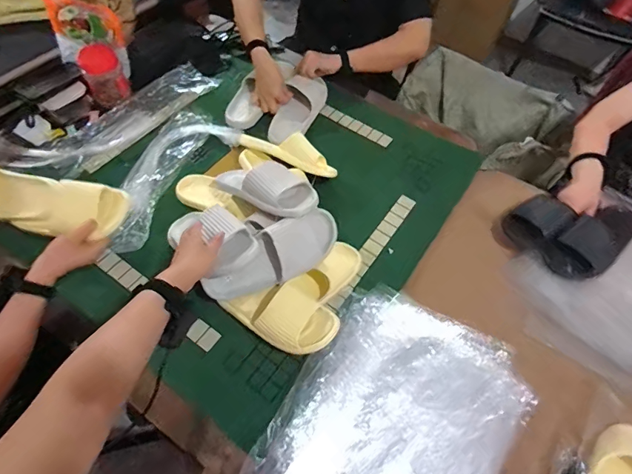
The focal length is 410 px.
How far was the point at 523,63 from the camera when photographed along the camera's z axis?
1995mm

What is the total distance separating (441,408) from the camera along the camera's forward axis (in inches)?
28.16

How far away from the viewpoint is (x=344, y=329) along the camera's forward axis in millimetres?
765

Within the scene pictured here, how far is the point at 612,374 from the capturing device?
772 millimetres

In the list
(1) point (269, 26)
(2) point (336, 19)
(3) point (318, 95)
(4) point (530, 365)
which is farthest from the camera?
(1) point (269, 26)

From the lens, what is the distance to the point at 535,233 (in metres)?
0.881

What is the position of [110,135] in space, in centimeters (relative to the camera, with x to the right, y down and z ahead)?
(-48.5, -24.1, 98.1)

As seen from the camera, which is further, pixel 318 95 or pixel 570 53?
pixel 570 53

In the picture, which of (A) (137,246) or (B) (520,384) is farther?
(A) (137,246)

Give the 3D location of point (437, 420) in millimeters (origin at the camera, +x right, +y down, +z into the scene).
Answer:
(210, 316, 704)

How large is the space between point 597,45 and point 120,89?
77.33 inches

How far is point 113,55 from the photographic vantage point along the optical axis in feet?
3.284

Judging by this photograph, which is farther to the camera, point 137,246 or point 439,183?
point 439,183

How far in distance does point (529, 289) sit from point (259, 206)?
23.05 inches

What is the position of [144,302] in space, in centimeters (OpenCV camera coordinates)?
(-21.3, 8.1, 51.3)

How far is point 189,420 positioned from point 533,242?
30.23 inches

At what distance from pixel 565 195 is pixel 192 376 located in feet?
2.774

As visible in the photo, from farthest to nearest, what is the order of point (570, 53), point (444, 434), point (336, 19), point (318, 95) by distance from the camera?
point (570, 53) → point (336, 19) → point (318, 95) → point (444, 434)

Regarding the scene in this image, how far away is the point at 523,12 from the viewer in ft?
6.553

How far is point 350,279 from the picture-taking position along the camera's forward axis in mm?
831

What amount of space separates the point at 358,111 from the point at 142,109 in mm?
546

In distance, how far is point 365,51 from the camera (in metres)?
1.100

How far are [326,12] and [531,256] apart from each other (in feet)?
2.962
